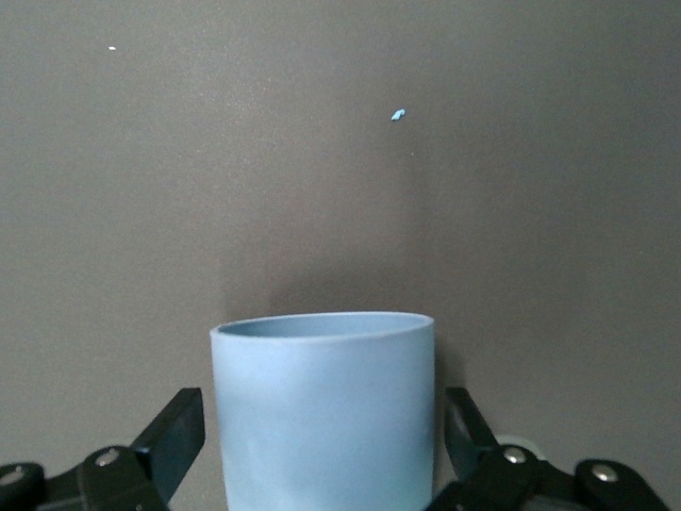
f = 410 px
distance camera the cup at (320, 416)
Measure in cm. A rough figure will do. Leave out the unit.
11
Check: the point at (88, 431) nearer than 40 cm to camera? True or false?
True.
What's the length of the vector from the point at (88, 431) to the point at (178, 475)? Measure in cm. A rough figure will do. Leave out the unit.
9
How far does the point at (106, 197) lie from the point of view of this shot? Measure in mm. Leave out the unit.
201
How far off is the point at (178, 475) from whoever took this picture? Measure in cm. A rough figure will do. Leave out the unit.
13
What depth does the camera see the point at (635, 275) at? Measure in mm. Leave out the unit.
180
